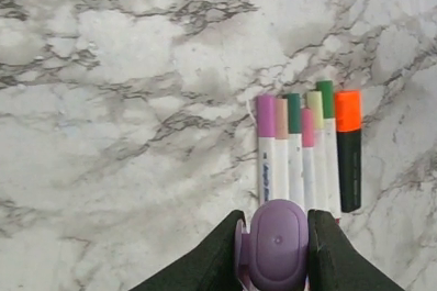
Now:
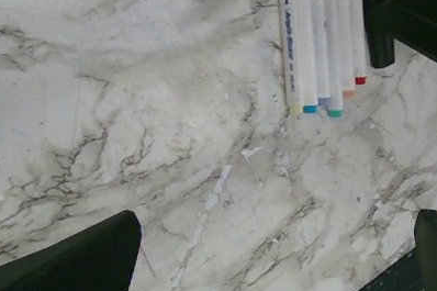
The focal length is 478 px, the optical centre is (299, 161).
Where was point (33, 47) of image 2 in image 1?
[21, 215]
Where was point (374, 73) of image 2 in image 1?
[346, 213]
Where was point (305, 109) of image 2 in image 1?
hidden
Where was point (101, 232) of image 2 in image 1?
on the gripper
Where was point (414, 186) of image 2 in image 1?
out of view
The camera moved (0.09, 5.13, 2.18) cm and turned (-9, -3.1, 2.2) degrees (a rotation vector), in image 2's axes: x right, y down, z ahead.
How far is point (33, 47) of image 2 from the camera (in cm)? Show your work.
In image 1: (21, 215)
Lens distortion: small
With the camera's turn undone = (21, 215) rotated by (9, 3.1, -2.2) degrees = (57, 149)
Parallax in y = 149 - 47 = 102 px
Pixels from centre = 149 - 161 = -12 px
Depth = (focal length * move down - pixels from centre * move ahead) / parallax = (478 * 5.13 - (-12) * 2.18) / 102 = (2452.14 - (-26.16)) / 102 = 2478.3 / 102 = 24.3 cm
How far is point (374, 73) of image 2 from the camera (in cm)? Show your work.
In image 1: (346, 213)
Lens distortion: small
With the camera's turn undone = (346, 213) rotated by (9, 3.1, -2.2) degrees = (373, 135)
Parallax in y = 135 - 73 = 62 px
Pixels from centre = 135 - 161 = -26 px
Depth = (focal length * move down - pixels from centre * move ahead) / parallax = (478 * 5.13 - (-26) * 2.18) / 62 = (2452.14 - (-56.68)) / 62 = 2508.82 / 62 = 40.5 cm
